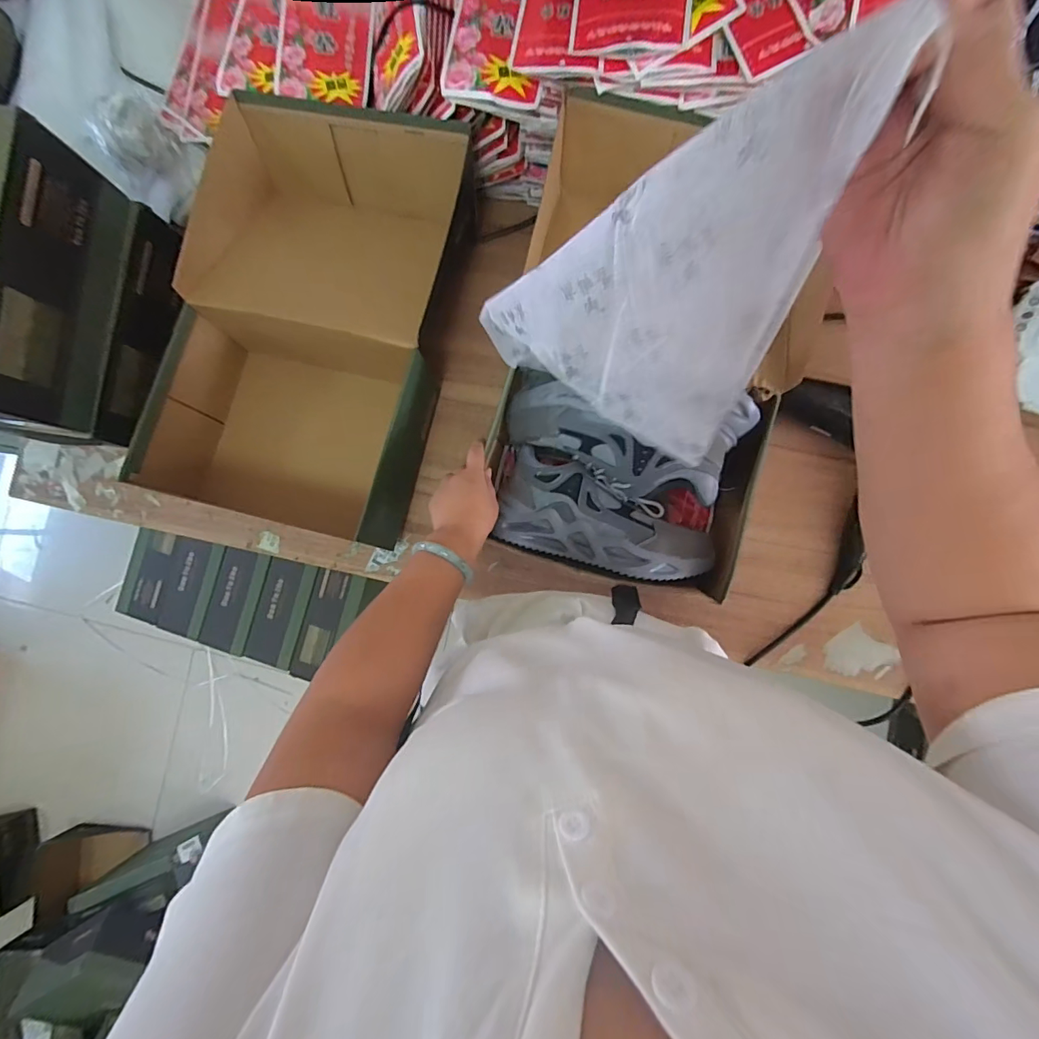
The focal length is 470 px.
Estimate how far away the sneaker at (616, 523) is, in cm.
58.7
